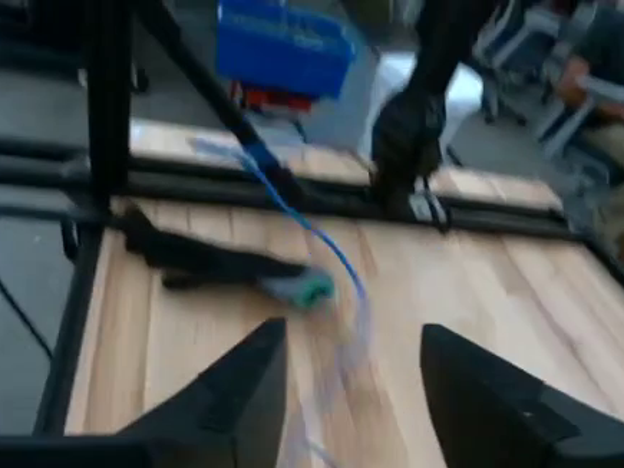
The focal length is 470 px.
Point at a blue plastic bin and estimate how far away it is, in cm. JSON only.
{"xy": [284, 48], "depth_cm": 179.1}
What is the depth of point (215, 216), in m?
0.56
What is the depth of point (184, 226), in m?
0.53
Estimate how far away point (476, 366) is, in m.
0.08
